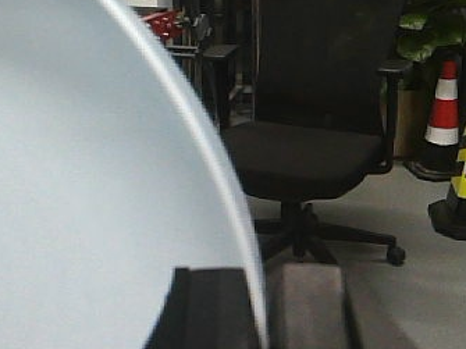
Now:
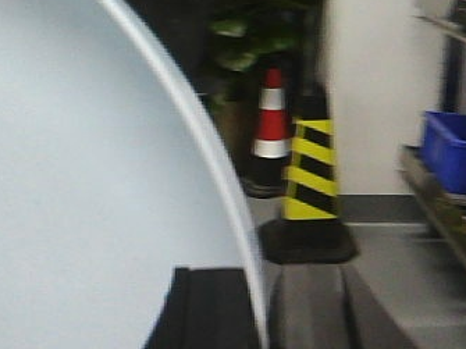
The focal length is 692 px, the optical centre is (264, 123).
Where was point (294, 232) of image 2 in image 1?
[464, 211]
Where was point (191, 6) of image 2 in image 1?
[379, 0]
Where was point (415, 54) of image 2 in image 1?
out of view
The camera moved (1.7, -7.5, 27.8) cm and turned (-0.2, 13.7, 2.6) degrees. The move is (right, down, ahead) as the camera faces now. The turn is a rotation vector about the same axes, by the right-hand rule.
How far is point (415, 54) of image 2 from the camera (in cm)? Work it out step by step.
Same point in image 1: out of view, so can't triangulate
Estimated depth ≈ 245.7 cm
